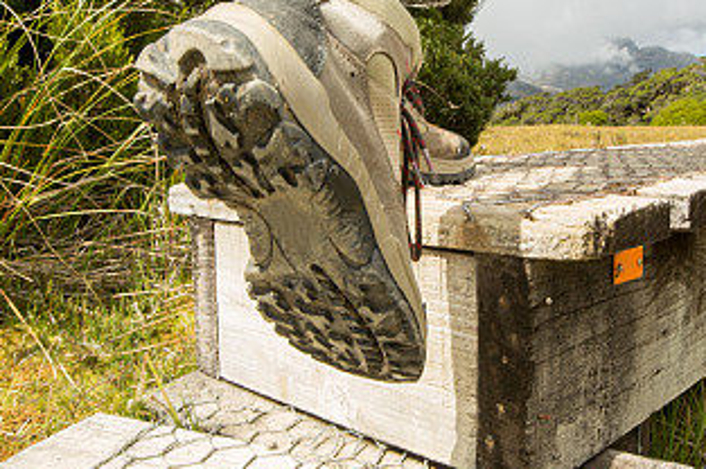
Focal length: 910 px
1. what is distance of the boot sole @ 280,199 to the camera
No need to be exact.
60 centimeters
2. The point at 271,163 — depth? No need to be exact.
57 centimeters
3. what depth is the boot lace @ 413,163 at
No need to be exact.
75 centimeters
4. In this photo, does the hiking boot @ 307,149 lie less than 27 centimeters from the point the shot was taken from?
No
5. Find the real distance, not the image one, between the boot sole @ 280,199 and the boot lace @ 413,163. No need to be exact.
17 centimeters
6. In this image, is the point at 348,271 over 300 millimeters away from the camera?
Yes
